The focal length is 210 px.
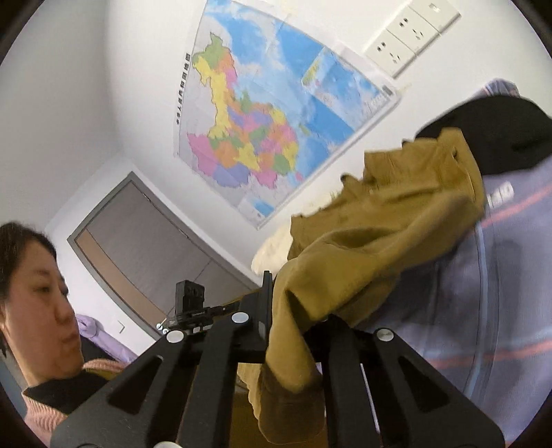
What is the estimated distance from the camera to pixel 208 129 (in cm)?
77.2

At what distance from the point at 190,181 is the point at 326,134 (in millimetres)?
936

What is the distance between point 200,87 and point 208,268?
4.686 feet

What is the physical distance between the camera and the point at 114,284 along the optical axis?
1.327 meters

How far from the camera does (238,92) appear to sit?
56.7cm

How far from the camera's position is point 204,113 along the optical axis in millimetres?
712

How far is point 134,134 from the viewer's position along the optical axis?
1153 millimetres

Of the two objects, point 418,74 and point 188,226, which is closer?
point 418,74

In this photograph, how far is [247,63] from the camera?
471mm

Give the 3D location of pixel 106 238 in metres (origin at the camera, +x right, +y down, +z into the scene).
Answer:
(-1.452, 0.118, 1.381)

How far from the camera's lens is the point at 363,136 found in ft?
1.586

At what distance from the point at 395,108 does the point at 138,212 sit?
1.902 meters

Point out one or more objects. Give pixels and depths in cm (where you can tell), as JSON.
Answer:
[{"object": "black garment", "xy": [500, 134]}, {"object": "wall map", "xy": [269, 114], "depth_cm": 58.3}]

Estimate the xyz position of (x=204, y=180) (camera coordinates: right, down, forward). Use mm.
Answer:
(-397, -241, 1104)

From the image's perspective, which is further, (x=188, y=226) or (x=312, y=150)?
(x=188, y=226)

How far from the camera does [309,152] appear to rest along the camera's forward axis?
62.2 cm

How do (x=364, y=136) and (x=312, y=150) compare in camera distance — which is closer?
(x=364, y=136)

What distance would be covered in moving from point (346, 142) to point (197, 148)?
0.695 meters
